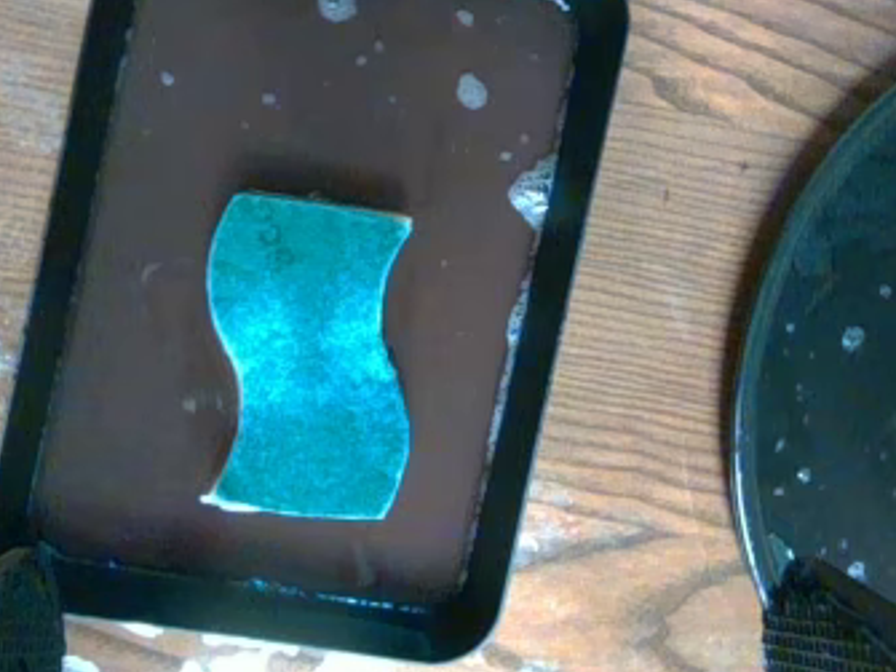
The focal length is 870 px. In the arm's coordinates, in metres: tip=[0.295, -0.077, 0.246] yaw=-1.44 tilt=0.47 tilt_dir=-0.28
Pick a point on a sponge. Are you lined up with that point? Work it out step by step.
Sponge: pixel (316, 360)
Spot straight below the gripper: (285, 360)
Gap right in the picture ≈ 0.012 m
Gap up in the picture ≈ 0.000 m
Picture right, in the arm's axes = (cos(yaw), sin(yaw)) = (cos(-1.44), sin(-1.44)) = (0.130, -0.991)
Picture up, in the arm's axes = (-sin(yaw), cos(yaw)) = (0.991, 0.130)
Move = gap right × picture right + gap up × picture up = 0.012 × (0.130, -0.991) + 0.000 × (0.991, 0.130) = (0.002, -0.012) m
New position = tip + move = (0.295, -0.077) + (0.002, -0.012) = (0.297, -0.089) m
Distance to move = √(0.002² + (-0.012)²) = 0.012 m
Lined up (within 0.02 m)? 0.012 < 0.02, so yes
